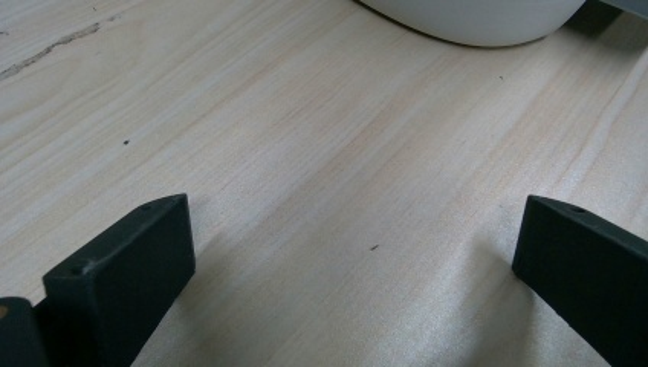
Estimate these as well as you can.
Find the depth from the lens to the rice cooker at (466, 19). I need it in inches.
4.8 in
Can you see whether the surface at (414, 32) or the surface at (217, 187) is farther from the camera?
The surface at (414, 32)
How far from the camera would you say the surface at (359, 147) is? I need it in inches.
4.5 in
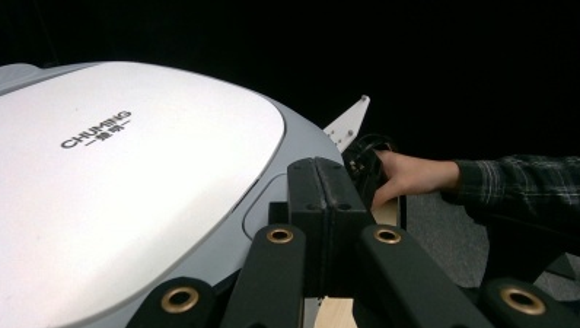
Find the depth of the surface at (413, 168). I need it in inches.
17.6 in
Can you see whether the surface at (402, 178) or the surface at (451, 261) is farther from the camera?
The surface at (451, 261)
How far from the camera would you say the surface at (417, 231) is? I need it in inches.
55.5 in
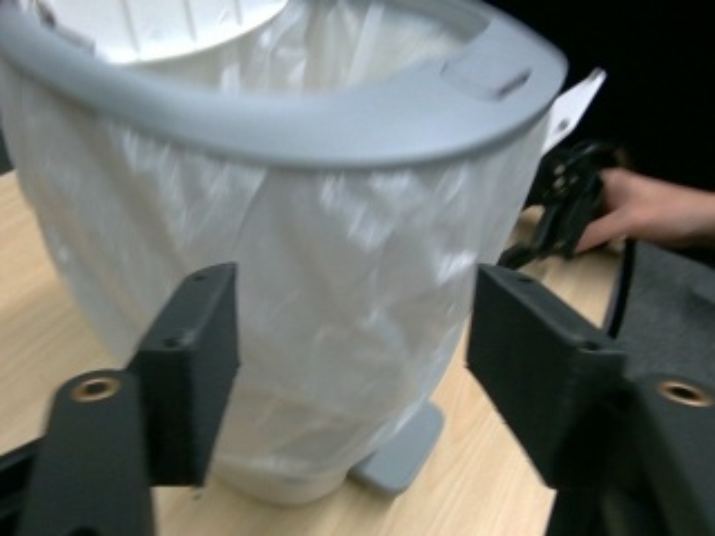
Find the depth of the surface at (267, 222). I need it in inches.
5.4 in
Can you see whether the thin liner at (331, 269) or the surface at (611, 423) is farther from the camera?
The thin liner at (331, 269)
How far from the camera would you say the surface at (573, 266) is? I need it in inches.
19.8 in
